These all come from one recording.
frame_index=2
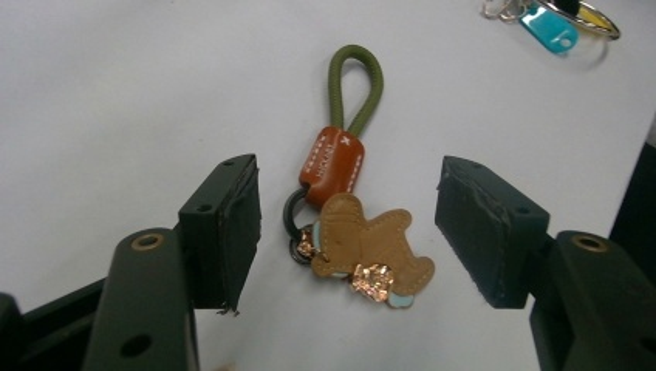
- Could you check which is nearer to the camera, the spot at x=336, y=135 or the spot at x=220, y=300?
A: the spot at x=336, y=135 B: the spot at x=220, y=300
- B: the spot at x=220, y=300
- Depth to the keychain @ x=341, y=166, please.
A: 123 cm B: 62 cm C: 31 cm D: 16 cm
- D: 16 cm
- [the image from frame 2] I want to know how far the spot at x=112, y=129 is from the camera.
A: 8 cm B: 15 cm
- B: 15 cm
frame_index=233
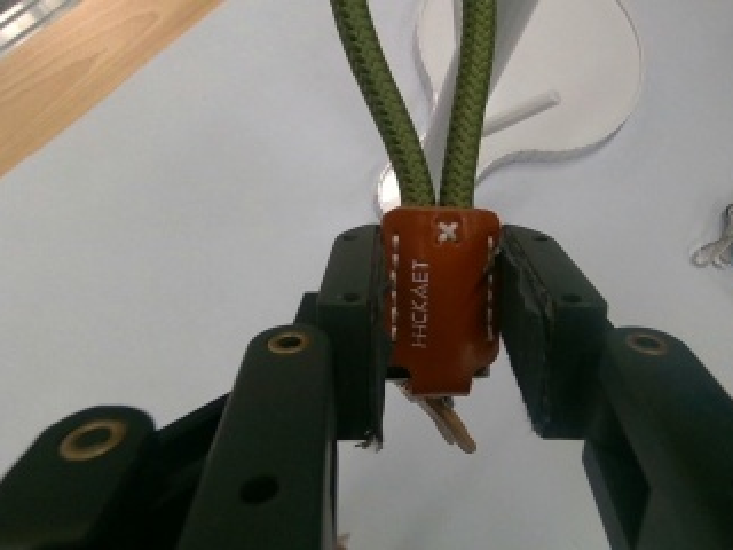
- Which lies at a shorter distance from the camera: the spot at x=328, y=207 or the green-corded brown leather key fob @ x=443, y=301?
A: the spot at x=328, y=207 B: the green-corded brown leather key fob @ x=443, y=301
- B: the green-corded brown leather key fob @ x=443, y=301
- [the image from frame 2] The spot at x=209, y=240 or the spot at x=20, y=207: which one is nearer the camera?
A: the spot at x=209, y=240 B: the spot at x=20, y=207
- A: the spot at x=209, y=240
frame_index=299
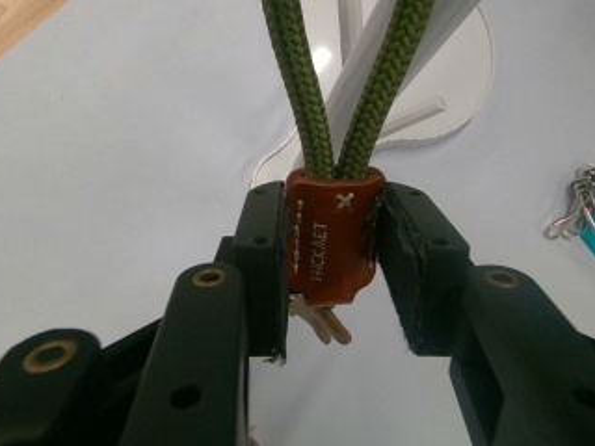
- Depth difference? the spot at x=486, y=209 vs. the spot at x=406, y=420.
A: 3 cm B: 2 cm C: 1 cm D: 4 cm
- D: 4 cm
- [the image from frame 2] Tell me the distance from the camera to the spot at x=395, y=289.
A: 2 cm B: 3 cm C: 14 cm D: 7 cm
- C: 14 cm
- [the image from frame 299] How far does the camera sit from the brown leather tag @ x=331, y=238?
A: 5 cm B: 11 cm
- B: 11 cm
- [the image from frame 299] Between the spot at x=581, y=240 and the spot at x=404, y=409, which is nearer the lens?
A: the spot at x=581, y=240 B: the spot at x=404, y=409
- B: the spot at x=404, y=409
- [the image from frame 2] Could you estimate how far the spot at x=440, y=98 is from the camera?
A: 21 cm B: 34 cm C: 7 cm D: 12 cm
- A: 21 cm
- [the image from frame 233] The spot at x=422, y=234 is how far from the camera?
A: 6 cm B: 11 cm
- B: 11 cm
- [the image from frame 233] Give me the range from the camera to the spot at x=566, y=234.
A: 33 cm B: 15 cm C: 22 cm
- A: 33 cm
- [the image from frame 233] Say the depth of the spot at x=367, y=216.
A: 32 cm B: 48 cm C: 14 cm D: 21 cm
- A: 32 cm
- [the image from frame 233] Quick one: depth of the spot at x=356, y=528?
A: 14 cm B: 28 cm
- B: 28 cm
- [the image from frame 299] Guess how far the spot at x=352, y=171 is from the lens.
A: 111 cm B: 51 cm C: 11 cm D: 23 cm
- C: 11 cm
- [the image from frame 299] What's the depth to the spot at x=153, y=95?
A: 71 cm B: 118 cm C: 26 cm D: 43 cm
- C: 26 cm
